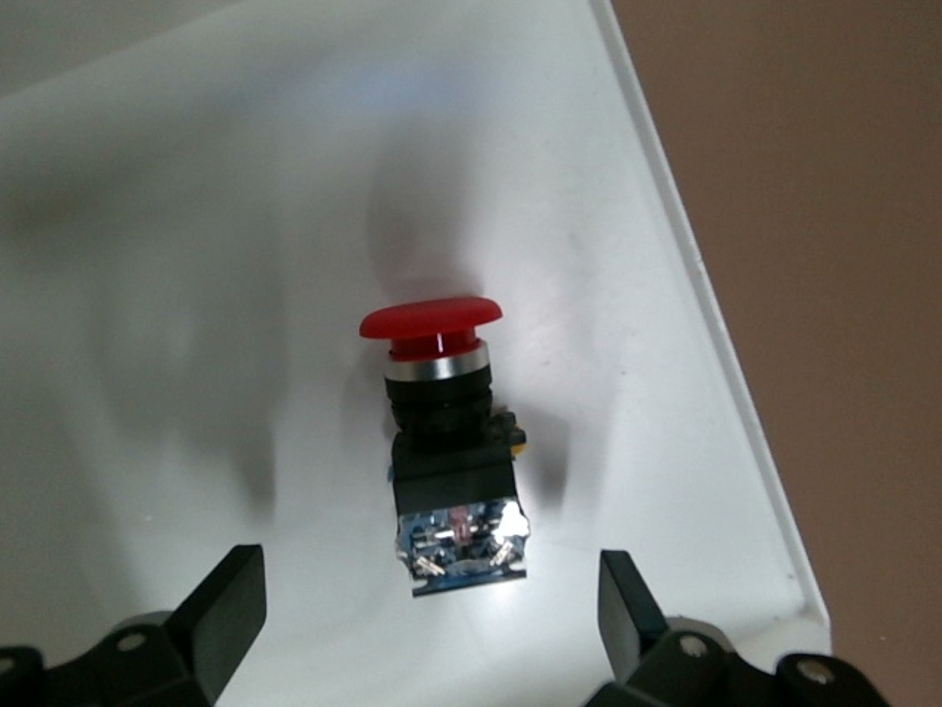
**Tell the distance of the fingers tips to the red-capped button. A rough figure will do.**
approximately 7cm

